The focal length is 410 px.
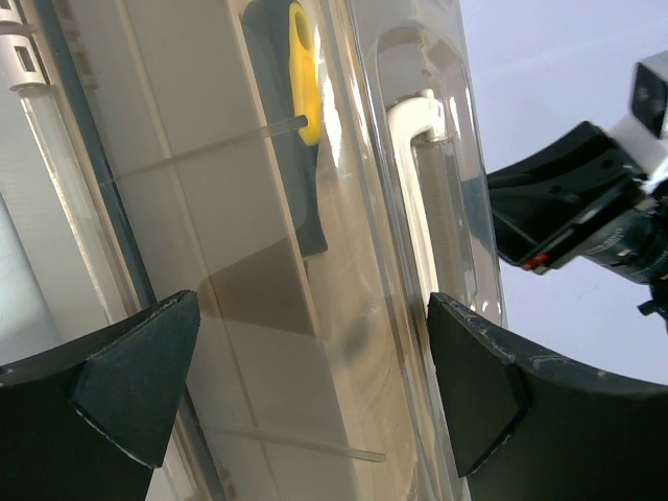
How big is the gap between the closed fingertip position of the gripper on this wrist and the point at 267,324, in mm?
19

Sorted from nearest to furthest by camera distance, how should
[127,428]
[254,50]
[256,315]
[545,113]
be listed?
1. [127,428]
2. [254,50]
3. [256,315]
4. [545,113]

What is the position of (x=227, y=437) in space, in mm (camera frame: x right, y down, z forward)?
(-42, 79, 175)

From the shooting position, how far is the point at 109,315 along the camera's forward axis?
0.165m

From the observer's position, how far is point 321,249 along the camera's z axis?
137mm

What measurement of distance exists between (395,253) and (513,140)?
557 millimetres

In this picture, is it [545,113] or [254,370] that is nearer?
[254,370]

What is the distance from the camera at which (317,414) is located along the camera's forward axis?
0.152 m

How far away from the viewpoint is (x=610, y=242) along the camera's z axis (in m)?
0.300

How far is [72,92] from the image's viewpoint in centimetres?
15.5

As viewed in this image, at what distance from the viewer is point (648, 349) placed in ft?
2.172

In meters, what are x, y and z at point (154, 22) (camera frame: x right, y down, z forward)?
(-0.057, -0.077, 0.135)

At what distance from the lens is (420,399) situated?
152 mm

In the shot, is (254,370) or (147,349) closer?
(147,349)

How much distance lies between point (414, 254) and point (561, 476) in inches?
3.67

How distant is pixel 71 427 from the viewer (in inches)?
3.01

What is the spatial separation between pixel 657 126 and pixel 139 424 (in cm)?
33.5

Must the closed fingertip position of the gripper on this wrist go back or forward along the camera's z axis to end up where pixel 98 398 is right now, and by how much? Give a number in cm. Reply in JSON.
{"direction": "back", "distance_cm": 6.4}

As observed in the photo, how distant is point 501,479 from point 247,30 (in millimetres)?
140

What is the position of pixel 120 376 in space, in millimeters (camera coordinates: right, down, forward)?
(-47, 28, 94)

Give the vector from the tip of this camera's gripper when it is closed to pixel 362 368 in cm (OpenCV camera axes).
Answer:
(1.8, 2.3, -0.6)

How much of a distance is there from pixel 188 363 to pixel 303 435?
0.054m

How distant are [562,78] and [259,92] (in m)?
0.568

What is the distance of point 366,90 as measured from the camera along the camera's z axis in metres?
0.139

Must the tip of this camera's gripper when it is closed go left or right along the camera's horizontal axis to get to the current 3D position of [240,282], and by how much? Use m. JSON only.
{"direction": "left", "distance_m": 0.026}

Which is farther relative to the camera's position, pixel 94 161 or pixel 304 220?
pixel 94 161

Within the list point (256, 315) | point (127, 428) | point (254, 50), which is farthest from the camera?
point (256, 315)
